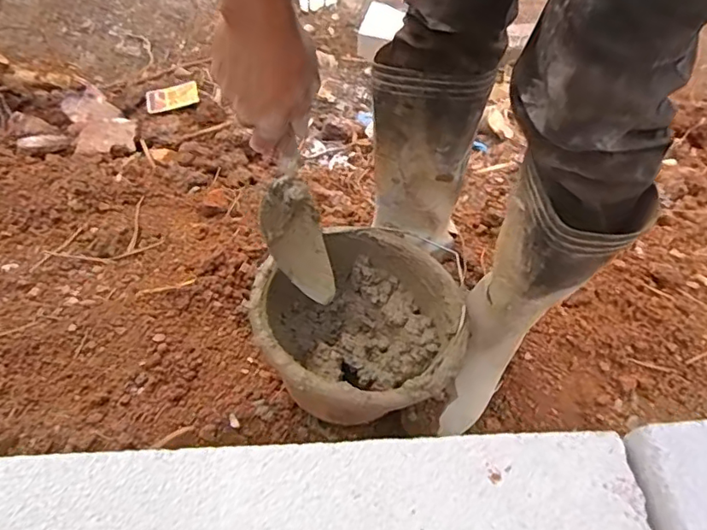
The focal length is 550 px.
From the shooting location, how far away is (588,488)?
183 millimetres

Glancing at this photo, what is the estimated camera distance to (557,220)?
0.483 meters

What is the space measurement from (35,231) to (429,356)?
74.6 cm

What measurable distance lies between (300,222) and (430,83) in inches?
8.87

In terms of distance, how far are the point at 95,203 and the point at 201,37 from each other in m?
0.686

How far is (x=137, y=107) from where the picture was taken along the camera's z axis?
4.342 feet

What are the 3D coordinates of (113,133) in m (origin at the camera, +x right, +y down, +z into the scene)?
(-0.528, -0.289, 1.208)

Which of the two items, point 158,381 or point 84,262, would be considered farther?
point 84,262

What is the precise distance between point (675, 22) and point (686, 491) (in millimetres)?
317

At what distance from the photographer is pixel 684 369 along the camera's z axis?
0.820m

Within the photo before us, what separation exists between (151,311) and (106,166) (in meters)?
0.448

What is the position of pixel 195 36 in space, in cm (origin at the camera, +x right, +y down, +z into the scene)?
(-42.7, -62.0, 148.6)

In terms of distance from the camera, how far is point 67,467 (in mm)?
178

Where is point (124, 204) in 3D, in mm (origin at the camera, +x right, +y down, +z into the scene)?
(-434, -114, 1036)

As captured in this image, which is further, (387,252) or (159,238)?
(159,238)

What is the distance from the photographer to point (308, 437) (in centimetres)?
69.6

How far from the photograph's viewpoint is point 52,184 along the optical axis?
3.399 ft

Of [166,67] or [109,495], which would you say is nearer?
[109,495]

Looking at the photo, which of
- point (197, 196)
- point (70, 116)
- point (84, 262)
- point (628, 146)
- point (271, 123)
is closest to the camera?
point (628, 146)

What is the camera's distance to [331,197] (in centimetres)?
101.5

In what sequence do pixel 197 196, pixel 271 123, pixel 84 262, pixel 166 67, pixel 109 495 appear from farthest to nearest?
pixel 166 67
pixel 197 196
pixel 84 262
pixel 271 123
pixel 109 495

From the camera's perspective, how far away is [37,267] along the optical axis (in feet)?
2.921

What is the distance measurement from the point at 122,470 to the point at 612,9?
0.393m
